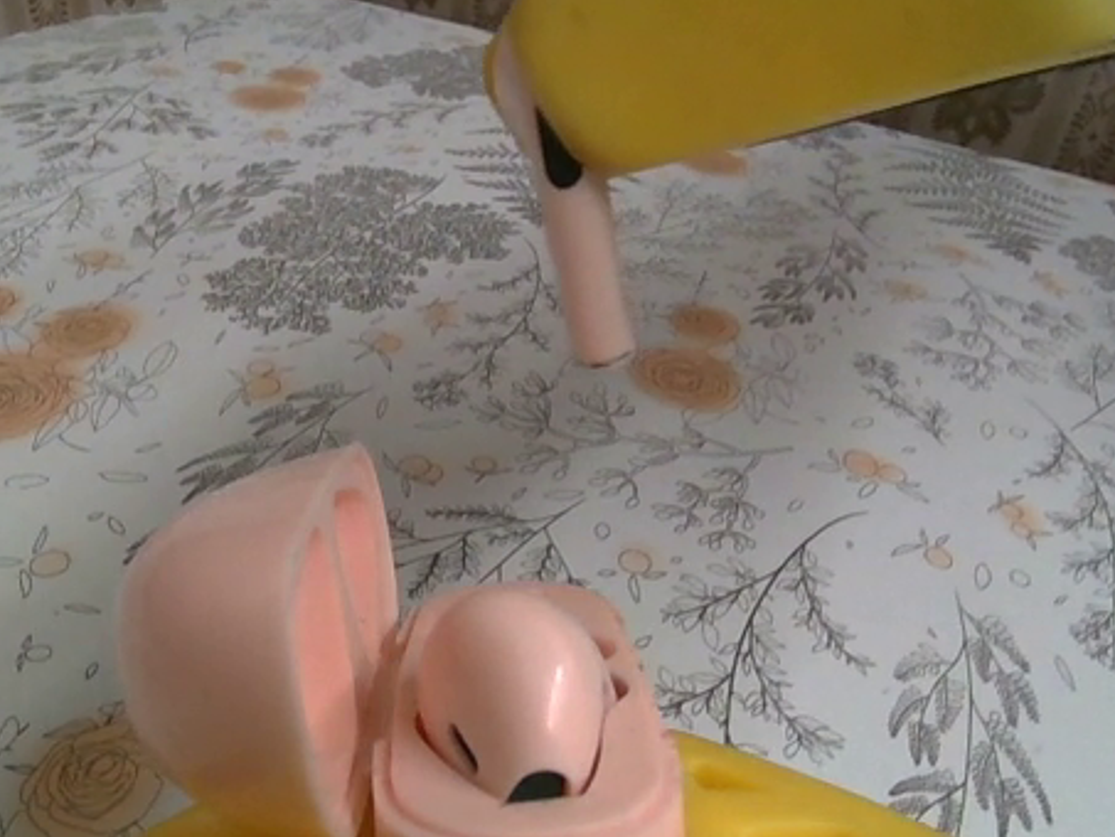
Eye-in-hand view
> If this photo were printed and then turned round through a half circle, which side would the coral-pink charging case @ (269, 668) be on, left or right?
right
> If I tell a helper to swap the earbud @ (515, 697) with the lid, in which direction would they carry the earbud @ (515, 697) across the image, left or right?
left
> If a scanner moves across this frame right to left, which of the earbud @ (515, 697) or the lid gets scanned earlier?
the earbud
